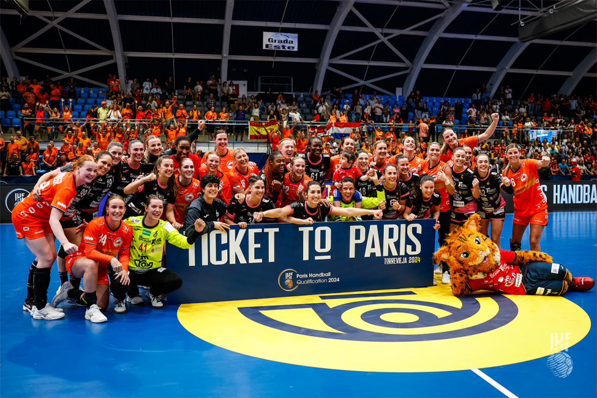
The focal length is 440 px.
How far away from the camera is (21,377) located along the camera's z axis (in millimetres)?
3971

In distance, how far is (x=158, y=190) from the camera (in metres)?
6.59

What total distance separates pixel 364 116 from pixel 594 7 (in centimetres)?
1146

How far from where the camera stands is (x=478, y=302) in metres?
6.21

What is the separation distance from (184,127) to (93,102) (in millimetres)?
8992

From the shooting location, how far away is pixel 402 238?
6.86 m

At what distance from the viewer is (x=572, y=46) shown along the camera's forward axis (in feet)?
94.8

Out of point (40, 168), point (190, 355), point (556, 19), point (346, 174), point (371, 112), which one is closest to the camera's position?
point (190, 355)

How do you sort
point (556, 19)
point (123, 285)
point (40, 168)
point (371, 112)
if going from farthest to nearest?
point (371, 112) > point (556, 19) > point (40, 168) > point (123, 285)

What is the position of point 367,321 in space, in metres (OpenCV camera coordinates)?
(0.85, 1.50, 5.48)

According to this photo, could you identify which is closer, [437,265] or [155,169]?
[155,169]

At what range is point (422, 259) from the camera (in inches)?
276

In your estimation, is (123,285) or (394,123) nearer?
(123,285)

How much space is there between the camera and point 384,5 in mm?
24266

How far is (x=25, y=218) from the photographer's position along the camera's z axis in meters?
5.59

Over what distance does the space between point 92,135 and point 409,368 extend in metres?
16.4

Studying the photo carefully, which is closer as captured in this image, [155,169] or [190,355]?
[190,355]

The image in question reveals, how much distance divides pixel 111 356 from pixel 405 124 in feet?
59.6

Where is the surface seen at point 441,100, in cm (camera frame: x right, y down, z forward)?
(956, -656, 2967)

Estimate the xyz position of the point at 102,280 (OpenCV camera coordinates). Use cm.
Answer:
(-260, 108, 591)

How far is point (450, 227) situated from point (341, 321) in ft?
10.7

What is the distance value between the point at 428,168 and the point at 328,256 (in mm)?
2655

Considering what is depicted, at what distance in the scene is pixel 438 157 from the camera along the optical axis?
775 cm
